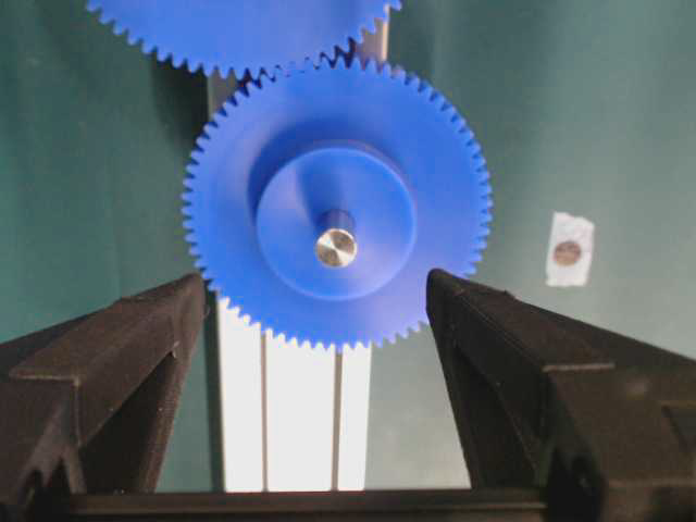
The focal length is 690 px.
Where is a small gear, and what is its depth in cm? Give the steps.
Location: (337, 182)
Edges: (233, 305), (439, 95)
Apparent size = √((439 - 233)² + (305 - 95)²) = 294 px
Real size ≈ 10.1 cm
Depth = focal length · real size / apparent size = 690 · 10.1 / 294 = 23.7 cm
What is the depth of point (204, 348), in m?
0.308
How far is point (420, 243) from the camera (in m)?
0.233
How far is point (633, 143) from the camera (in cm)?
27.6
